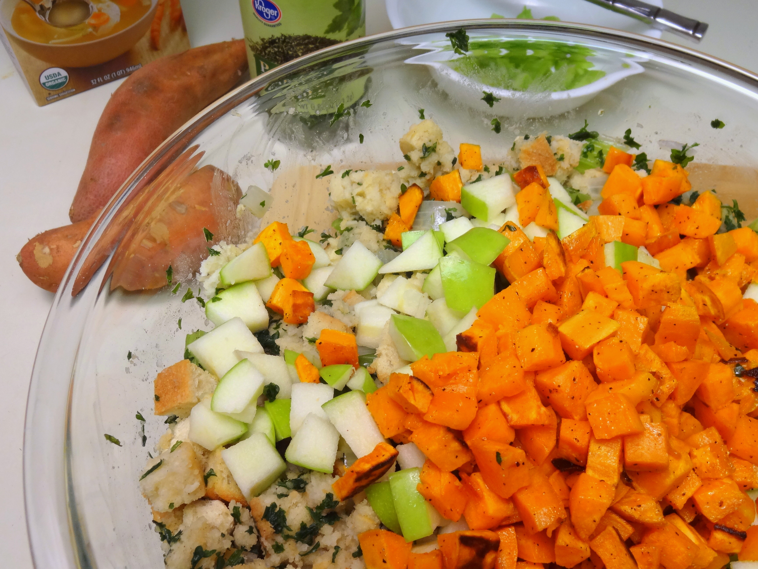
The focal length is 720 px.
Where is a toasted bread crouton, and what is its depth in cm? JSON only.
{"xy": [174, 479], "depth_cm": 25.2}
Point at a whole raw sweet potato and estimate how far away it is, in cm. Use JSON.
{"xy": [152, 115], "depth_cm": 39.9}
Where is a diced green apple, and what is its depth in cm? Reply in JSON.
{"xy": [224, 346], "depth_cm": 28.2}
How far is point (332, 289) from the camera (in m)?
0.312
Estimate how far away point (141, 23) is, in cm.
41.5
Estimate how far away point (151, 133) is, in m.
0.396
